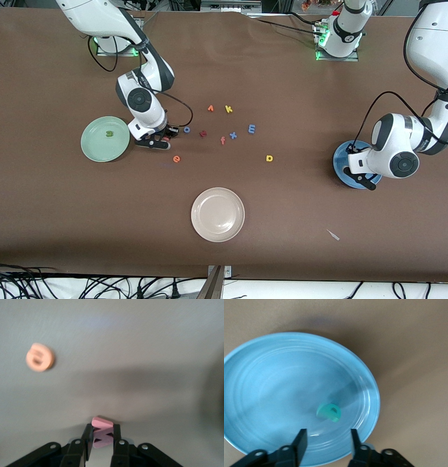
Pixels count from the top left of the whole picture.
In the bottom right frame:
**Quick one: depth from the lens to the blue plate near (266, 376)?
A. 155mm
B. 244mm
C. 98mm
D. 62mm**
A. 155mm

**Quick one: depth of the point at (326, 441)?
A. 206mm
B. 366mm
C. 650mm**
A. 206mm

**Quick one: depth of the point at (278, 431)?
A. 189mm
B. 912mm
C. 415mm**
A. 189mm

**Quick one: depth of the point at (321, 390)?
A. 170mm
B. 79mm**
A. 170mm

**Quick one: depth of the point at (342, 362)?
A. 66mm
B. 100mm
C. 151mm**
C. 151mm

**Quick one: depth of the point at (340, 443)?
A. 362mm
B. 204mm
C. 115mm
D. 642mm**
B. 204mm

